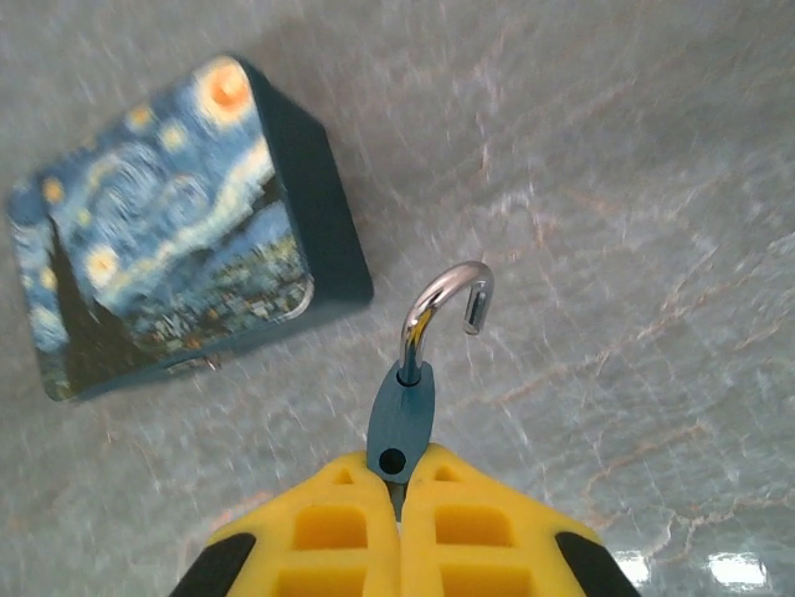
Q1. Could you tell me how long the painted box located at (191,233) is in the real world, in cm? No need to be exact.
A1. 18 centimeters

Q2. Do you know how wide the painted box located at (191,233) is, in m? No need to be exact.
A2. 0.13 meters

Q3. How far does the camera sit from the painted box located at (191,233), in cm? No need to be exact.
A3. 23 centimeters

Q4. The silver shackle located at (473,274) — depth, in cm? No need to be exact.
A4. 9 centimeters

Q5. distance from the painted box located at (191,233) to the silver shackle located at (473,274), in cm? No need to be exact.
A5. 18 centimeters

